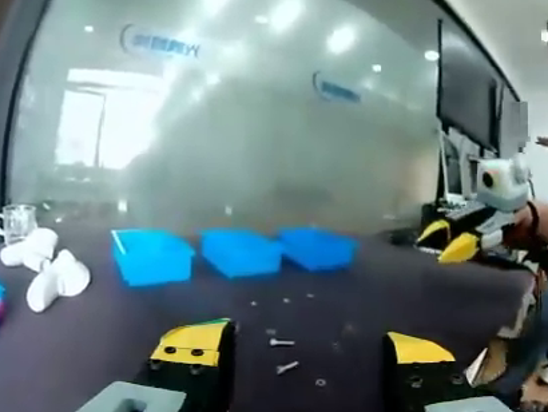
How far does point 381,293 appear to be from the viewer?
1.436 feet

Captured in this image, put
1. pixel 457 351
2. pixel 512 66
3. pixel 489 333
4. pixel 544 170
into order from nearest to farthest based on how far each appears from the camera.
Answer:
pixel 457 351 < pixel 489 333 < pixel 512 66 < pixel 544 170

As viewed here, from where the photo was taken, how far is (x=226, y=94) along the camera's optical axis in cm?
78.2

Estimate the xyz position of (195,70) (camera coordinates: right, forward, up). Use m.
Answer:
(-0.231, 0.724, 0.384)

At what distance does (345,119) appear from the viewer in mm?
1010

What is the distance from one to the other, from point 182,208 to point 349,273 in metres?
0.481

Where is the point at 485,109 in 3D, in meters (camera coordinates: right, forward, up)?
(0.898, 0.917, 0.426)

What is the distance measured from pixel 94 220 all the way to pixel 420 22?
1.780 meters

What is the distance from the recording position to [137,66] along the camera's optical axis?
0.641 metres

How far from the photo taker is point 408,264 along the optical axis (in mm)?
625

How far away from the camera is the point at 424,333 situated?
29.4 cm

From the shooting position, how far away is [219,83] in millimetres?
765

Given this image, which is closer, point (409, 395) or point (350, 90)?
point (409, 395)

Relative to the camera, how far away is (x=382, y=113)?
1.108 metres

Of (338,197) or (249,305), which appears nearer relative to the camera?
(249,305)

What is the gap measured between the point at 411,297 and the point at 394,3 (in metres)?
1.432

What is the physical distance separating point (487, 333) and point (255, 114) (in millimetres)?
799

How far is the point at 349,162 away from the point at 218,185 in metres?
0.516

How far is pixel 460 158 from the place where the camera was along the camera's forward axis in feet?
3.407

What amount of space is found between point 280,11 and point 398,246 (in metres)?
0.886

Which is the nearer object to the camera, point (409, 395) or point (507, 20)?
point (409, 395)

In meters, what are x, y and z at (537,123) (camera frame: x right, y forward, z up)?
(3.020, 2.105, 0.984)

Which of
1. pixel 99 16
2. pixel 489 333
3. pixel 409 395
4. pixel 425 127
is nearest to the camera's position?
pixel 409 395
